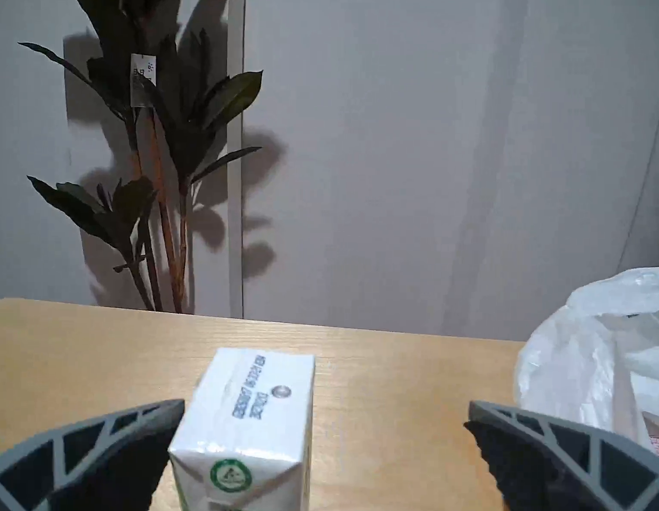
please estimate depth for the point at (359,315)
A: 163.7 centimeters
B: 248.9 centimeters
=> A
Which one is deeper in the image, the point at (576,321) or the white-green drink carton at (250,469)?
A: the point at (576,321)
B: the white-green drink carton at (250,469)
=> A
Which one is deeper in the image, the point at (16,208) or the point at (144,229)?
A: the point at (144,229)
B: the point at (16,208)
=> B
How much is the distance from the point at (626,265) to the point at (582,421)?
A: 171.2 centimeters
B: 81.8 centimeters
=> A
Of the point at (204,482) and the point at (626,265), which sits deeper in the scene?
A: the point at (204,482)
B: the point at (626,265)
=> B
What's the camera's distance to the point at (582,421)?
A: 18.0 centimeters
B: 11.2 centimeters
=> A
